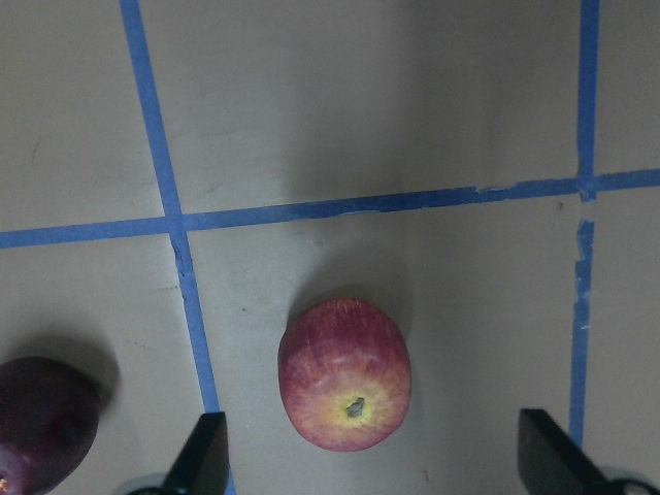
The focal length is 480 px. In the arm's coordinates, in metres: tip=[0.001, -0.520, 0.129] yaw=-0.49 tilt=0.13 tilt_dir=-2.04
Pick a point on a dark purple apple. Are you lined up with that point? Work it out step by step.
Dark purple apple: pixel (48, 401)
Where the gripper would land: (355, 307)
Offset right in the picture ≈ -0.169 m
Offset up in the picture ≈ -0.046 m
Picture right, in the arm's axes = (cos(yaw), sin(yaw)) = (cos(-0.49), sin(-0.49)) = (0.882, -0.471)
Picture up, in the arm's axes = (-sin(yaw), cos(yaw)) = (0.471, 0.882)
Move = offset right · picture right + offset up · picture up = -0.169 · (0.882, -0.471) + (-0.046) · (0.471, 0.882) = (-0.171, 0.039) m
Goal = tip + move = (0.001, -0.520) + (-0.171, 0.039) = (-0.170, -0.481) m
Distance to move = √((-0.171)² + 0.039²) = 0.175 m
Lined up (within 0.02 m)? 0.175 ≥ 0.02, so no
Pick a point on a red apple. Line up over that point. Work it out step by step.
Red apple: pixel (342, 358)
Where the gripper would land: (355, 307)
Offset right in the picture ≈ -0.008 m
Offset up in the picture ≈ -0.015 m
Picture right, in the arm's axes = (cos(yaw), sin(yaw)) = (cos(-0.49), sin(-0.49)) = (0.882, -0.471)
Picture up, in the arm's axes = (-sin(yaw), cos(yaw)) = (0.471, 0.882)
Move = offset right · picture right + offset up · picture up = -0.008 · (0.882, -0.471) + (-0.015) · (0.471, 0.882) = (-0.014, -0.009) m
Goal = tip + move = (0.001, -0.520) + (-0.014, -0.009) = (-0.013, -0.529) m
Distance to move = √((-0.014)² + (-0.009)²) = 0.017 m
Lined up before the move (within 0.02 m)? 0.017 < 0.02, so yes
